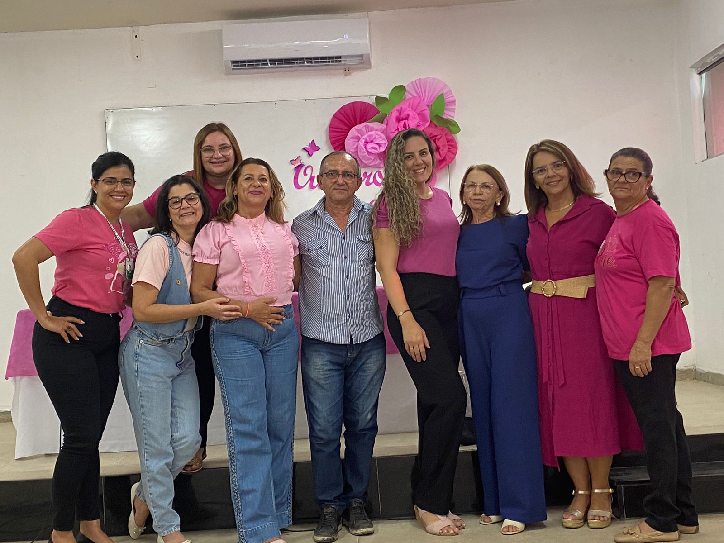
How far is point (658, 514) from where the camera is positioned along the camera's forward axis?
2.29 m

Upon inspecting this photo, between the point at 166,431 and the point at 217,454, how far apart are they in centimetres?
80

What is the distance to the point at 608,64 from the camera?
193 inches

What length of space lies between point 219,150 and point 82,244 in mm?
774

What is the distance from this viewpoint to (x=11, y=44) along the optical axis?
489 centimetres

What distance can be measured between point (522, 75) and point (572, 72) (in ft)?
1.24

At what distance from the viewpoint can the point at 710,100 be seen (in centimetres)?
461

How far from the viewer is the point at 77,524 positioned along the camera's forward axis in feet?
8.81

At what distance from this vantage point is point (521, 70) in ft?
16.2

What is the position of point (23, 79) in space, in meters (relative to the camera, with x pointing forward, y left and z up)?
(4.91, 2.56, 1.45)

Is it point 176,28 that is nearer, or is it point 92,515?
point 92,515

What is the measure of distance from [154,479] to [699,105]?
4.41 m

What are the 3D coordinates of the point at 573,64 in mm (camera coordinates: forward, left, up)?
(4922, -1600, 1569)

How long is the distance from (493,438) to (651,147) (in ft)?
10.9

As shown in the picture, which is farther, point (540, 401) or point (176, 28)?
point (176, 28)

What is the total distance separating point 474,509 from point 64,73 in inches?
169

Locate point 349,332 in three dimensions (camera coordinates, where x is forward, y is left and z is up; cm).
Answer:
(247, 5, -23)

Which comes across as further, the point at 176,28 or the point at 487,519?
the point at 176,28

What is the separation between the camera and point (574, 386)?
2.48 meters

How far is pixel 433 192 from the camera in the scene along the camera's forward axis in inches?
104

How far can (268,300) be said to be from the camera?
92.3 inches
